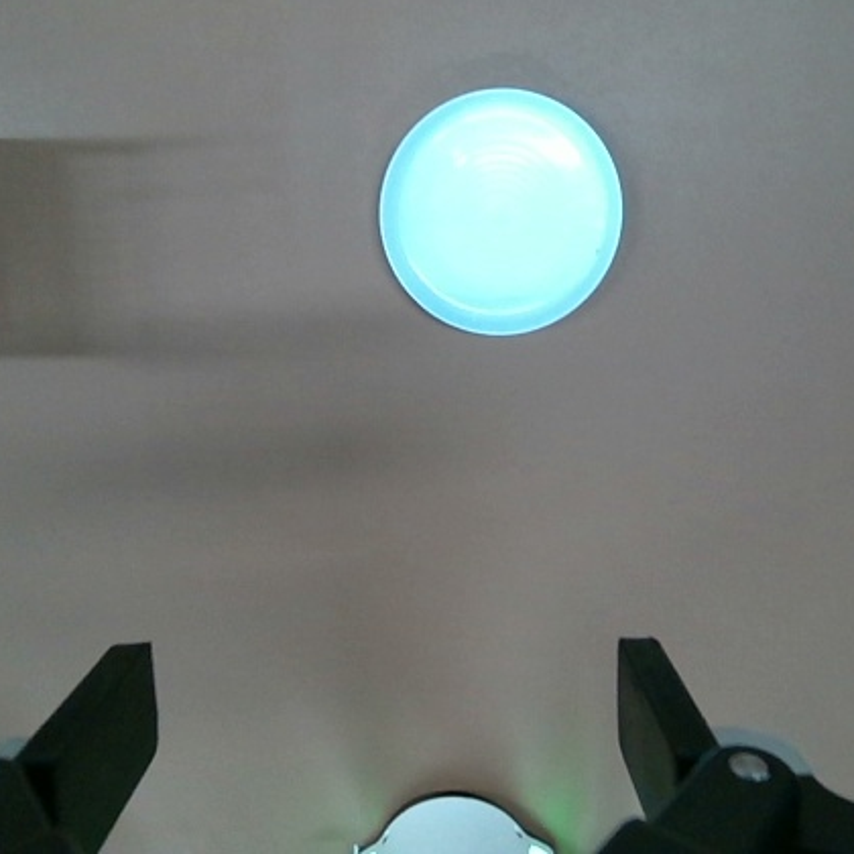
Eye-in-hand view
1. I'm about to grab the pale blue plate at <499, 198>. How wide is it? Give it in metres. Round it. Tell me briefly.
The estimated width of the pale blue plate at <499, 198> is 0.19 m.
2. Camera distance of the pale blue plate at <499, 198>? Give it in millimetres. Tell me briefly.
The range from the camera to the pale blue plate at <499, 198> is 614 mm.
